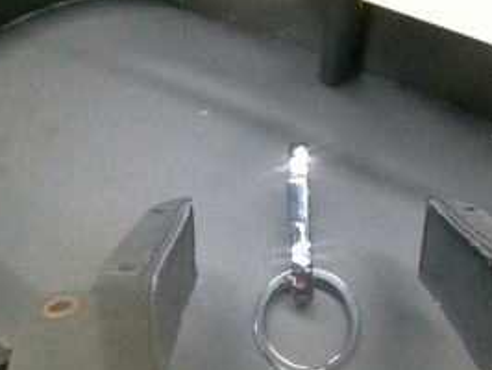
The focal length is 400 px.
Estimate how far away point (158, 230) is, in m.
0.08
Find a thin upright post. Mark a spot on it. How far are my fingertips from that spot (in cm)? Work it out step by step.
Where the fingertips would meet: at (304, 224), depth ~ 11.2 cm
Thin upright post: at (341, 26), depth ~ 13.8 cm
Ahead = object depth - fingertip depth = 13.8 - 11.2 = 2.6 cm
Right of the fingertips ~ 1.5 cm
Down from the fingertips ~ -6.7 cm
Distance = sqrt(ahead**2 + right**2 + down**2) = sqrt(2.6**2 + 1.5**2 + (-6.7)**2) = 7.3 cm
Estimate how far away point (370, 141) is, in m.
0.15
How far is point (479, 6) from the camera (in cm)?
18.2
